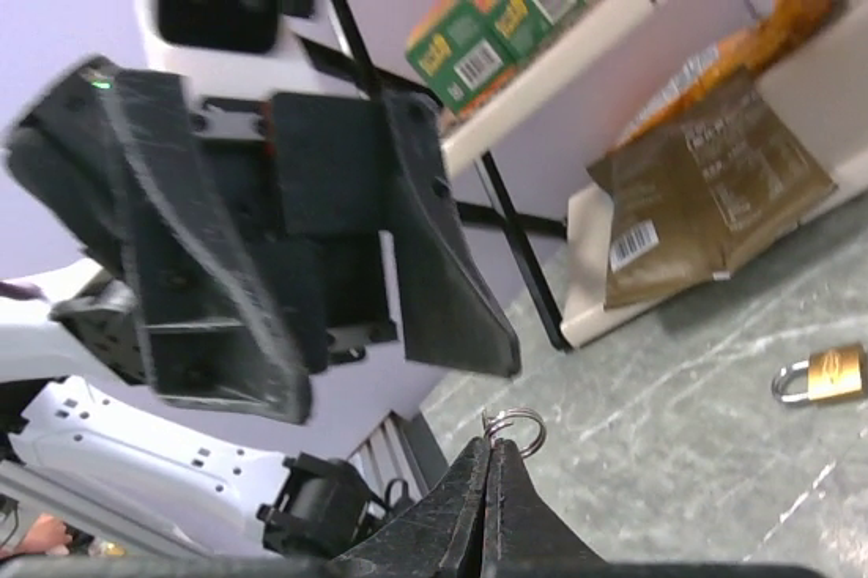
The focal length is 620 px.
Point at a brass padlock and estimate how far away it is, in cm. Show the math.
Pixel: (835, 370)
Opposite edges: (772, 382), (864, 369)
Size in pixels = √((864 - 772)² + (382 - 369)²) = 93 px
True size ≈ 6.2 cm
Distance = focal length · true size / size in pixels = 620 · 6.2 / 93 = 41.3 cm
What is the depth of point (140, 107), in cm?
17.8
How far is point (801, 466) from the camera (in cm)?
36.9
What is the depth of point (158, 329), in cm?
18.7
